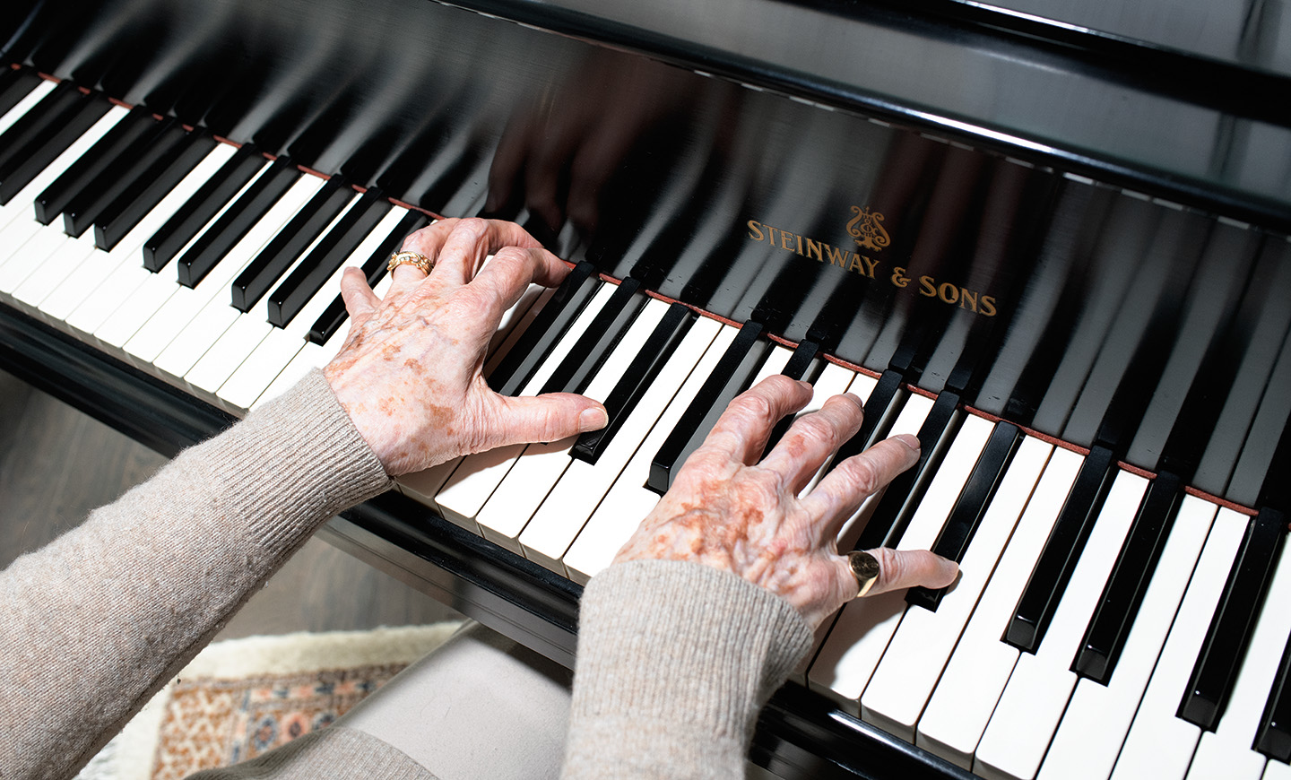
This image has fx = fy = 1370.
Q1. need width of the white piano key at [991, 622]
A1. Probably around 2.3 cm.

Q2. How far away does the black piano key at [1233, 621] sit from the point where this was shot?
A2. 56.4 cm, roughly.

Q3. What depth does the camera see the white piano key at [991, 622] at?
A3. The camera is 58.0 cm from the white piano key at [991, 622].

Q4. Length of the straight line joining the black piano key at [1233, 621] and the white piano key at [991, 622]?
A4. Best guess: 9.7 cm.

